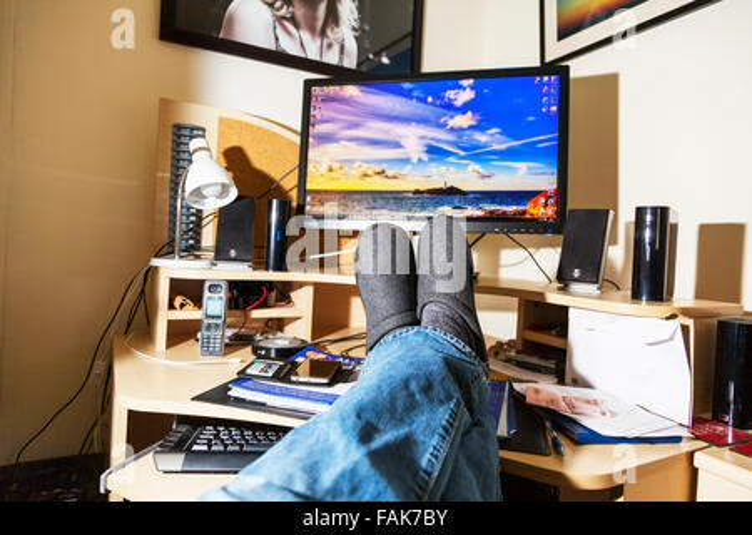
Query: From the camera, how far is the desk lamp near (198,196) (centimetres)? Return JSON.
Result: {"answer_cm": 117.7}
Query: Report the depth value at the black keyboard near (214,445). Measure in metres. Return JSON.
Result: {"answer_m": 0.866}
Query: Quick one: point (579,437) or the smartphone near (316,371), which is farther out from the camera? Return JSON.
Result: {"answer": "smartphone near (316,371)"}
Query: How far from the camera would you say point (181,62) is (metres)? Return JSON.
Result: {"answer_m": 1.430}
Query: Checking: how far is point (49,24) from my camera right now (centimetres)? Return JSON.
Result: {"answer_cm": 127.9}
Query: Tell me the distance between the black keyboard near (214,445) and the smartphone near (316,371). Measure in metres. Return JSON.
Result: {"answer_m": 0.206}
